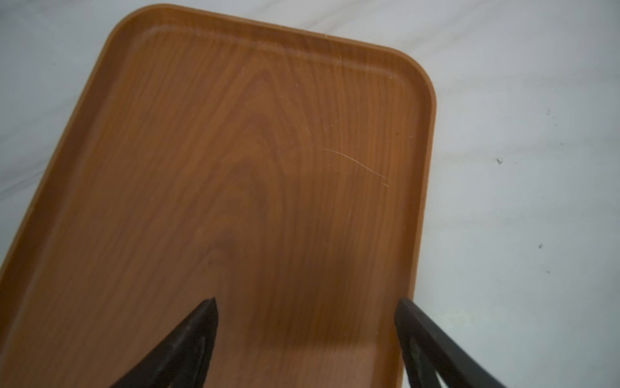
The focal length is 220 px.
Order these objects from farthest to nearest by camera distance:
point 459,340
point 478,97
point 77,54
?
point 77,54
point 478,97
point 459,340

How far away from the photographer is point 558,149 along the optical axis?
13.6 centimetres

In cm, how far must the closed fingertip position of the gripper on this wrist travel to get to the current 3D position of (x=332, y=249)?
4.1

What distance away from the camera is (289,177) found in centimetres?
13.9

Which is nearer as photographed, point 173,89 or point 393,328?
point 393,328

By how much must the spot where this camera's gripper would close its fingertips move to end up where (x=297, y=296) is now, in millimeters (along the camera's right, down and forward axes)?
(-6, 7, 30)

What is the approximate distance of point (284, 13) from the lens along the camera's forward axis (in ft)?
0.539

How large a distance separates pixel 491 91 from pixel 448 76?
29 mm

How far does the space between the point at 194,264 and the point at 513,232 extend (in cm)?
18.9

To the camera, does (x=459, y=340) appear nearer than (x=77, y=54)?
Yes

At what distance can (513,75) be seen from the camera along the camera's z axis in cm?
14.6

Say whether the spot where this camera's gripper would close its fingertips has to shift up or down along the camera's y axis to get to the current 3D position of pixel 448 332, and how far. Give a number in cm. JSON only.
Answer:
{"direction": "down", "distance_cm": 2.3}

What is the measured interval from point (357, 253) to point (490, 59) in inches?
6.09

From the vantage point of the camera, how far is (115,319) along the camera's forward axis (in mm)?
125

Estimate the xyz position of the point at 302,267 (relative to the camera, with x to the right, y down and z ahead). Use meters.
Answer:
(-0.003, 0.043, 0.128)

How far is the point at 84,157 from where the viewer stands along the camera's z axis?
5.64 inches

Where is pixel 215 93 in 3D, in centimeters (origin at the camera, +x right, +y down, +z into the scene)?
(-6.4, -6.2, 15.1)

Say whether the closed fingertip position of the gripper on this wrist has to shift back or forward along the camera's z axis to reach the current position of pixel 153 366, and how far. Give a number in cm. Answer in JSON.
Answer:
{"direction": "back", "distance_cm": 3.3}

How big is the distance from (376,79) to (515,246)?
128mm

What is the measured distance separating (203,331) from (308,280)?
0.194ft

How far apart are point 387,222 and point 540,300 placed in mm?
90

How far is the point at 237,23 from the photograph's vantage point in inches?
6.07

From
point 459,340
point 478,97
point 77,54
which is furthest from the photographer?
point 77,54

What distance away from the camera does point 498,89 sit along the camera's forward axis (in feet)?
0.473

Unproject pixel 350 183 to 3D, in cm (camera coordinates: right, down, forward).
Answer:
(2.7, -0.3, 13.6)

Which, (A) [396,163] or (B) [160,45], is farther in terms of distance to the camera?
(B) [160,45]

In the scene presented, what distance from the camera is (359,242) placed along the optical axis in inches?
5.07
